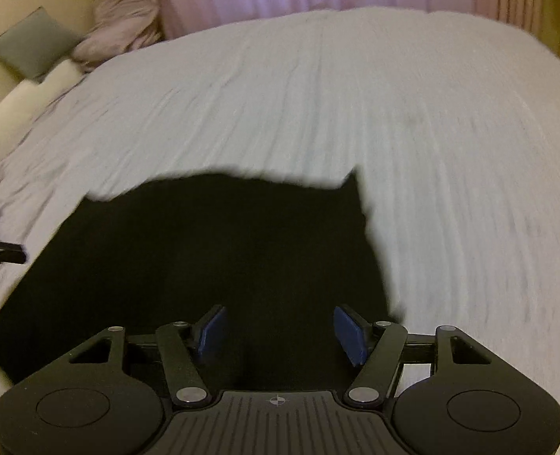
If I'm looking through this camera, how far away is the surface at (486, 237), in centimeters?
27.0 cm
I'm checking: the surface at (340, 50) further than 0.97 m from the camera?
No
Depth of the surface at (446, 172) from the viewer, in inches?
12.9 in
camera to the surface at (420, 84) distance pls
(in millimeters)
460 mm
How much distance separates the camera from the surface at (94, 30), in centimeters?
109.5 cm
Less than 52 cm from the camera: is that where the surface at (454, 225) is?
Yes
